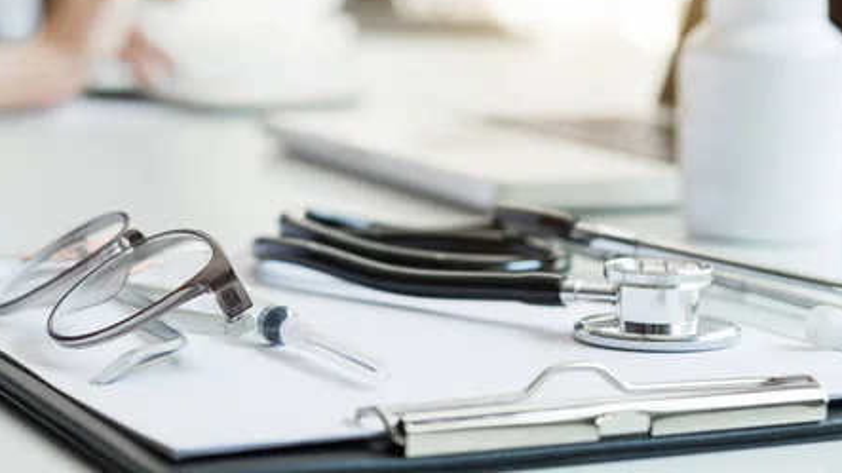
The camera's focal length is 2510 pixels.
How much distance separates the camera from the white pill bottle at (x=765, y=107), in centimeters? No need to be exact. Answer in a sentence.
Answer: The white pill bottle at (x=765, y=107) is at a depth of 86 centimeters.
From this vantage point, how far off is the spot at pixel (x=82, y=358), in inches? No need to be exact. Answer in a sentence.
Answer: Measured from the camera, the spot at pixel (x=82, y=358) is 26 inches away.
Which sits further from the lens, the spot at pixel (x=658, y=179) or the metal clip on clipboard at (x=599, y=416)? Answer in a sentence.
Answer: From the camera's viewpoint, the farther of the metal clip on clipboard at (x=599, y=416) and the spot at pixel (x=658, y=179) is the spot at pixel (x=658, y=179).
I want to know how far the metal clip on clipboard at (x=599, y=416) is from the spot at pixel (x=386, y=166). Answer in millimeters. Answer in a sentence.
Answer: The vector from the metal clip on clipboard at (x=599, y=416) to the spot at pixel (x=386, y=166) has a length of 468 millimeters.
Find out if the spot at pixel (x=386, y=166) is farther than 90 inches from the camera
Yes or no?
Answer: No.
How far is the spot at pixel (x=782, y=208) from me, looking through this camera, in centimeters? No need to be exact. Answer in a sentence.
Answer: The spot at pixel (x=782, y=208) lies at roughly 86 centimeters from the camera.
